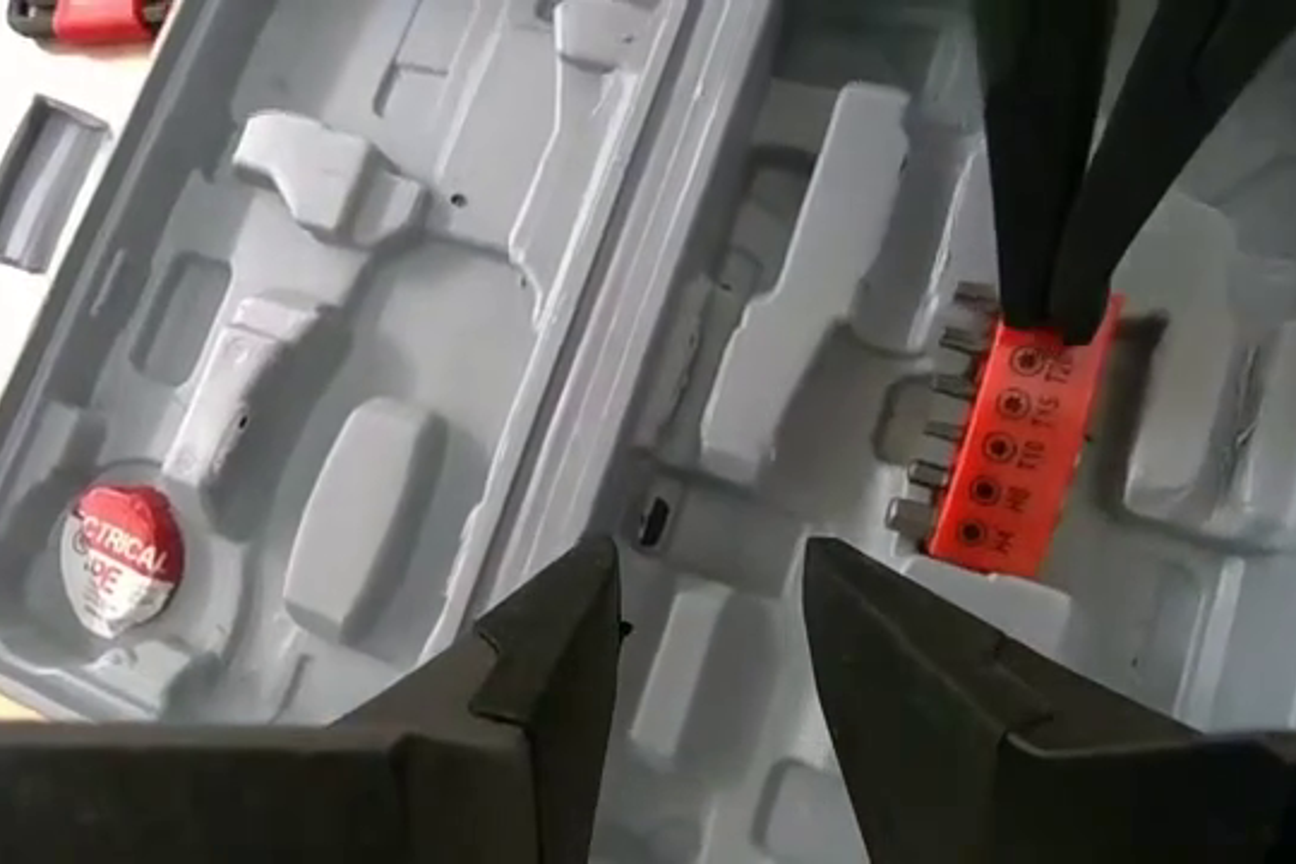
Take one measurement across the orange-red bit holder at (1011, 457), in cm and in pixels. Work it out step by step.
True span ≈ 4.0 cm
Edges: (979, 572), (1055, 332)
Apparent span = √((1055 − 979)² + (572 − 332)²) = 252 px
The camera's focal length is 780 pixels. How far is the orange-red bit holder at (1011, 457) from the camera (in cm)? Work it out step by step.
Distance from the camera = focal length × true span ÷ apparent span = 780 × 4.0 ÷ 252 = 12.4 cm
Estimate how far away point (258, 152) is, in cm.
17.6
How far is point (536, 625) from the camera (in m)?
0.08
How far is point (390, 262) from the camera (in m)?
0.18
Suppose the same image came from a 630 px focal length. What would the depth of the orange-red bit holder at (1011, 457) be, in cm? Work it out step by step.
Distance from the camera = focal length × true span ÷ apparent span = 630 × 4.0 ÷ 252 = 10.0 cm
